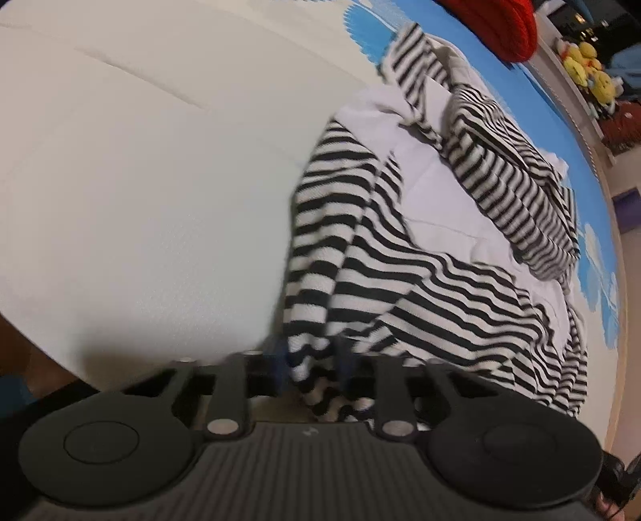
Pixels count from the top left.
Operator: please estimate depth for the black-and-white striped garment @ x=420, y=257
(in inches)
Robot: Roughly 8.4 in
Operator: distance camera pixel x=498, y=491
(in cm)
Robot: Roughly 3.5 cm
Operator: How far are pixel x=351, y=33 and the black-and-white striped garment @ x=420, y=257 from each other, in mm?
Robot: Roughly 342 mm
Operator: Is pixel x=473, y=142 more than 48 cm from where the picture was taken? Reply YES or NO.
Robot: NO
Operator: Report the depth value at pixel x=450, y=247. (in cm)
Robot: Roughly 23.6 cm
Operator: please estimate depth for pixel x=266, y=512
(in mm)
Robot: Roughly 36 mm
